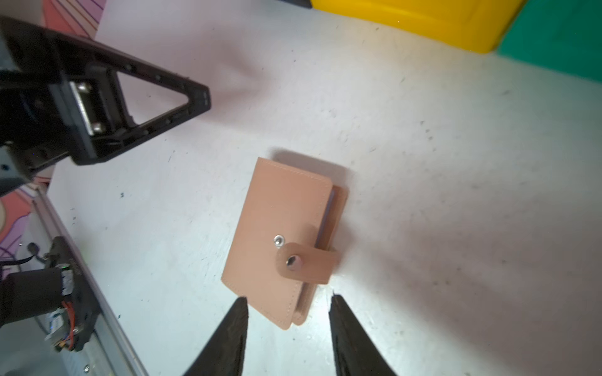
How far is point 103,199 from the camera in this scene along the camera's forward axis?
1.110 ft

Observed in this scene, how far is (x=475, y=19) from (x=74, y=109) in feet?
0.715

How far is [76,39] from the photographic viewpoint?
11.8 cm

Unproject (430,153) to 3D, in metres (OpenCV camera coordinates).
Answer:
(0.090, -0.021, 0.134)

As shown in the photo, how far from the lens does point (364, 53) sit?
0.529 feet

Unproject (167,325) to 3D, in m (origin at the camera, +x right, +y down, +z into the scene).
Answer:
(-0.135, 0.143, 0.234)

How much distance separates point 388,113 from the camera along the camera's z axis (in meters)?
0.149

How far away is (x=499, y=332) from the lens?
0.111 meters

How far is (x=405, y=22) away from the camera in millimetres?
121

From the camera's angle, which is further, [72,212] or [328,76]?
[72,212]

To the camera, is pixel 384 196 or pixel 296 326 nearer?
pixel 384 196

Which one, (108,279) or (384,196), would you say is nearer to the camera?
(384,196)

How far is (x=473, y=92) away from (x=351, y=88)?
0.245 ft

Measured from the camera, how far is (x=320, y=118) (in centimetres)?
17.2

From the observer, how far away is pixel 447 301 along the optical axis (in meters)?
0.123

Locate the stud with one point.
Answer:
(278, 240)

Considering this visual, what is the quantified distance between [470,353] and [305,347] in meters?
0.102

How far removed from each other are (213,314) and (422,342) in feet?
0.573
